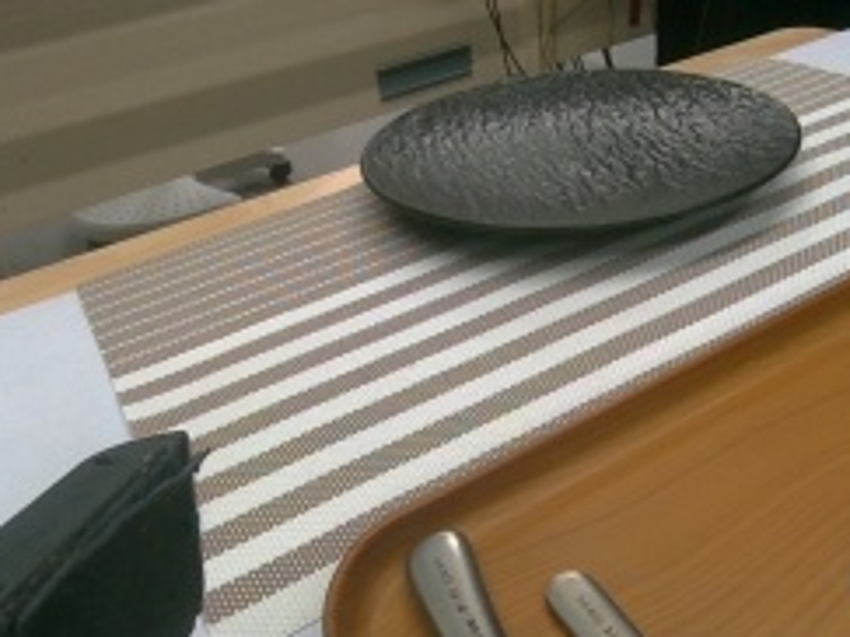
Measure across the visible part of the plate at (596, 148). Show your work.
Real span ~ 19.9 cm
Edges: (361, 164), (798, 138)
Span in pixels = sqrt((798 - 361)**2 + (164 - 138)**2) = 438 px
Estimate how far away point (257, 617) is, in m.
0.192
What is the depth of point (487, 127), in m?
0.412
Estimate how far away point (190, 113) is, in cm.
132.3
